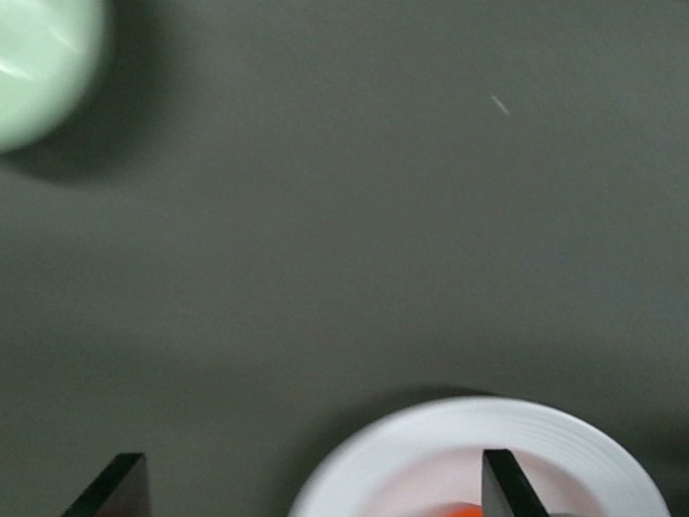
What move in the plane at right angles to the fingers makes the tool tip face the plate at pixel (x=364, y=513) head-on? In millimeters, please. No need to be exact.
17 mm right, then 97 mm down

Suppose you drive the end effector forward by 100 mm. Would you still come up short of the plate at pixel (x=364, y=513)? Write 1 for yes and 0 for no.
1

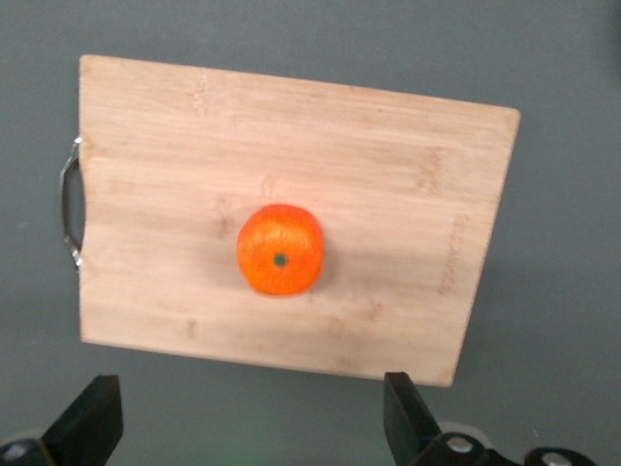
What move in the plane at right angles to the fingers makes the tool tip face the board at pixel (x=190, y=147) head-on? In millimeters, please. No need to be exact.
62 mm left, then 112 mm up

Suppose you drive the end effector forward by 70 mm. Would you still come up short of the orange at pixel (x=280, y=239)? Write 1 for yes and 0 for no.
1

